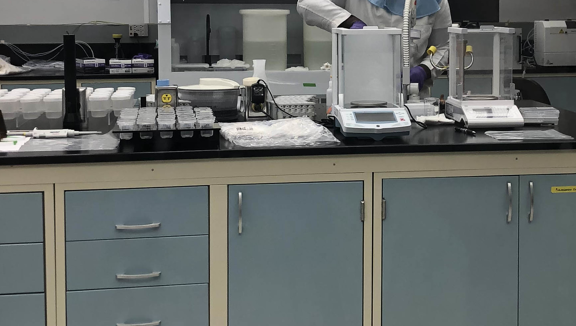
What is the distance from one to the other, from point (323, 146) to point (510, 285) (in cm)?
72

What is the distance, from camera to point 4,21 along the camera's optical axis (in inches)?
210

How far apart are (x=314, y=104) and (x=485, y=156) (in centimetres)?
74

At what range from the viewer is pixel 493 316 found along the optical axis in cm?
247

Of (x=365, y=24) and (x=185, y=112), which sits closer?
(x=185, y=112)

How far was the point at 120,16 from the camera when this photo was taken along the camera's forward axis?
5.44m

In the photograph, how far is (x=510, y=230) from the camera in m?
2.45

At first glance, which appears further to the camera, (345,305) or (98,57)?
(98,57)

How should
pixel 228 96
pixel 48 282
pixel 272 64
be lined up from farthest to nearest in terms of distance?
pixel 272 64, pixel 228 96, pixel 48 282

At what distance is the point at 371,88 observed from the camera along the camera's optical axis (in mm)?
2595

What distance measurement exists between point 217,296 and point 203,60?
294cm

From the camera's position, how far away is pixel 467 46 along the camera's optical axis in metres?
2.74

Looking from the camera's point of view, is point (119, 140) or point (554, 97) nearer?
point (119, 140)

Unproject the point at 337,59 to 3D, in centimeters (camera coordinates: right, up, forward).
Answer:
(16, 34, 264)

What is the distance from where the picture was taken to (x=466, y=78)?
2765 mm

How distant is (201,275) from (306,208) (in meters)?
0.36

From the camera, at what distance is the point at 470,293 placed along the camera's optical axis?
8.04 feet

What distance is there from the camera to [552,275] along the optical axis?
2.48 metres

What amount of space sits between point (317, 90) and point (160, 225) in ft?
9.12

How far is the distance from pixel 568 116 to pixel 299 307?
1343 mm

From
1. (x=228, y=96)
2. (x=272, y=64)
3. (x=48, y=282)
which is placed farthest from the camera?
(x=272, y=64)

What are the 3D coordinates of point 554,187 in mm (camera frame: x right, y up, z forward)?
(801, -74, 2448)

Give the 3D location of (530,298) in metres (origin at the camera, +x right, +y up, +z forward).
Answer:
(0.74, -0.41, 2.47)
